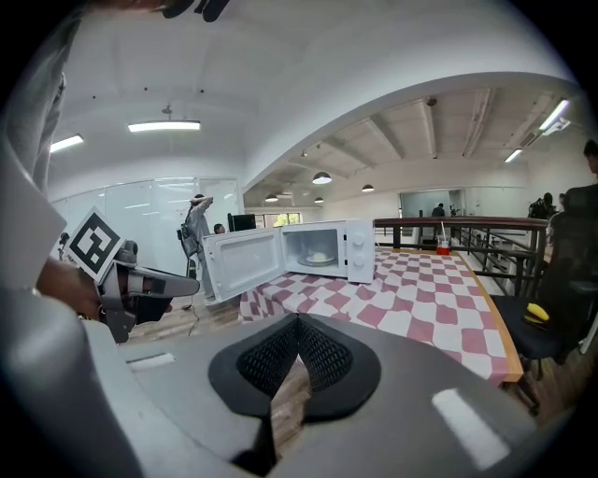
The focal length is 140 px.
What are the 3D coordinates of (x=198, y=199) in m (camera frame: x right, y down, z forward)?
(-1.381, -0.588, 1.663)

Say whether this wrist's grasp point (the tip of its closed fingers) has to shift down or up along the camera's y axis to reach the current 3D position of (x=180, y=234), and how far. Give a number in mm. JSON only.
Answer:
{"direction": "up", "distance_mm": 150}

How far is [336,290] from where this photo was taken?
1.639 ft

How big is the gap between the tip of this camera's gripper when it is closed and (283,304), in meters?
0.40

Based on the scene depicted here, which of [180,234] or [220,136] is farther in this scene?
[220,136]

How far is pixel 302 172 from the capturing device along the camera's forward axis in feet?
17.36

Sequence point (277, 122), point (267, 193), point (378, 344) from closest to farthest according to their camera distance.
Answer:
point (378, 344), point (277, 122), point (267, 193)

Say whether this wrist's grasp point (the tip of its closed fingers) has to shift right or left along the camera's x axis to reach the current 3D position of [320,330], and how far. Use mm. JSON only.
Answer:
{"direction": "right", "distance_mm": 20}

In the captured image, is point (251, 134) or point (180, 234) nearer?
point (180, 234)

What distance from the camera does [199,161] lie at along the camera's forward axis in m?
2.67

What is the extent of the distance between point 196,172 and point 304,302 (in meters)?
3.76

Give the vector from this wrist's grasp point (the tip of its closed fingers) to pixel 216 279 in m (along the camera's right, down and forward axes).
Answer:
(-0.293, 0.084, 0.356)

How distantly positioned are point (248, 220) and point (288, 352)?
2.19 m

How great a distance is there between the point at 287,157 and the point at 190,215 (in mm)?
1757

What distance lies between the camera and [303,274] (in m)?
0.71

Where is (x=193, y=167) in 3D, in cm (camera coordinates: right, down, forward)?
(-244.8, -173.6, 262.3)

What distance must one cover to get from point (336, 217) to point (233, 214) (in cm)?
413.1

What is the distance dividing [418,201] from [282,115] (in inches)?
205.30

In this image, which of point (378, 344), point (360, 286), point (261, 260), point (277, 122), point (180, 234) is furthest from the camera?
point (277, 122)

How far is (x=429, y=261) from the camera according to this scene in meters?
0.61

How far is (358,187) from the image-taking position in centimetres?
553.2

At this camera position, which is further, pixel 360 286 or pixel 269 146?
pixel 269 146

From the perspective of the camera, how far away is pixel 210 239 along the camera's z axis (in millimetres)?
450

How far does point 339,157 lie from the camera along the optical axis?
4.42m

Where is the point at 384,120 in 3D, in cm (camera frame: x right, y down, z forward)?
(225.8, -321.1, 271.8)

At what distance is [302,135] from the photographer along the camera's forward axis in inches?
66.97

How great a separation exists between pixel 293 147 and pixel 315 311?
7.307 feet
